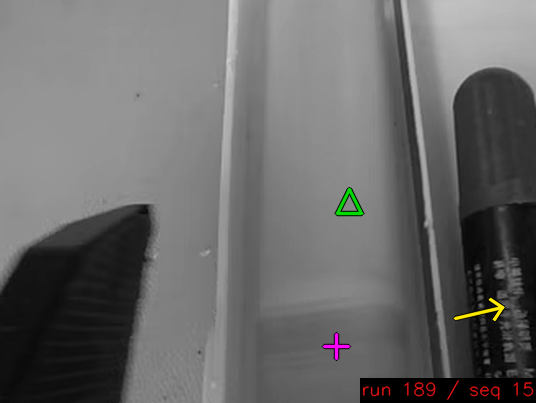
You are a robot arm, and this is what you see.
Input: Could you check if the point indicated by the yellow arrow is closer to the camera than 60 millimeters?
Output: nope
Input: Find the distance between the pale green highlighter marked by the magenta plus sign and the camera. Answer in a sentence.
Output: Judging by eye, the pale green highlighter marked by the magenta plus sign is 105 millimeters from the camera.
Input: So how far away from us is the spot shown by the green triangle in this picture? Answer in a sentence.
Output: The spot shown by the green triangle sits 116 millimeters from the camera.
